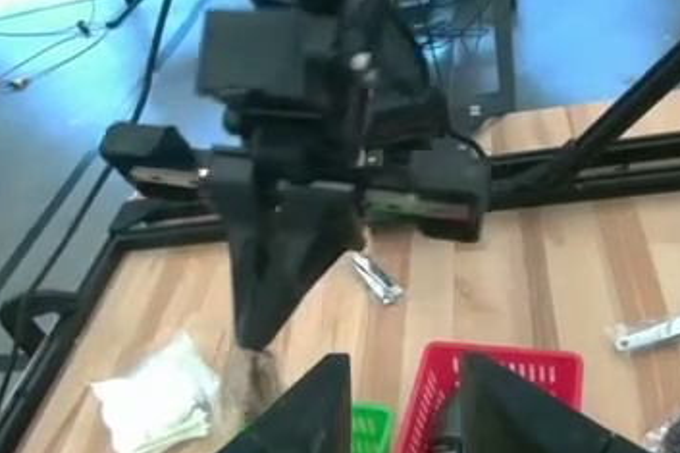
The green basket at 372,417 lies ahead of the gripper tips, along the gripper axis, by 28.7 centimetres.
